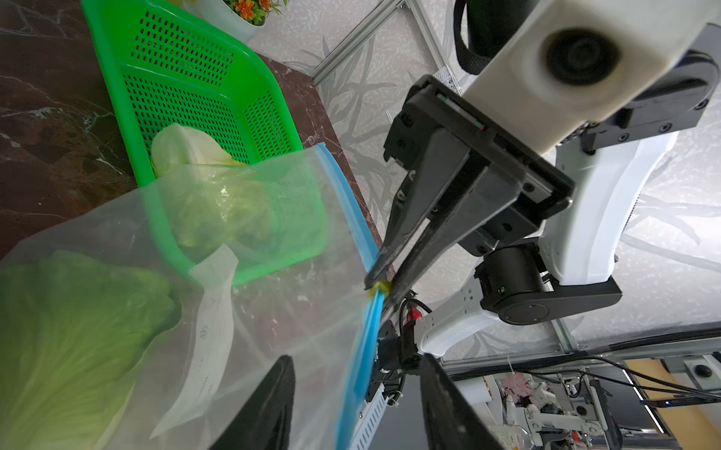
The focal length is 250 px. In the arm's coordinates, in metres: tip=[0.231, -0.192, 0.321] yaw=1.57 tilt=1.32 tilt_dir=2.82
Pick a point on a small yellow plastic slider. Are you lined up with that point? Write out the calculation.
Small yellow plastic slider: at (379, 286)
Going straight down, the gripper lands at: (110, 417)
Error right in the image ≈ 0.011 m
Error up in the image ≈ 0.034 m
Image right, in the arm's axes = (cos(yaw), sin(yaw)) = (cos(1.57), sin(1.57)) = (0.001, 1.000)
Image up, in the arm's axes = (-sin(yaw), cos(yaw)) = (-1.000, 0.001)
Move = error right × image right + error up × image up = 0.011 × (0.001, 1.000) + 0.034 × (-1.000, 0.001) = (-0.034, 0.011) m
Target = tip + move = (0.231, -0.192) + (-0.034, 0.011) = (0.197, -0.181) m
Distance to move = √((-0.034)² + 0.011²) = 0.036 m
Lined up (within 0.02 m)? 0.036 ≥ 0.02, so no
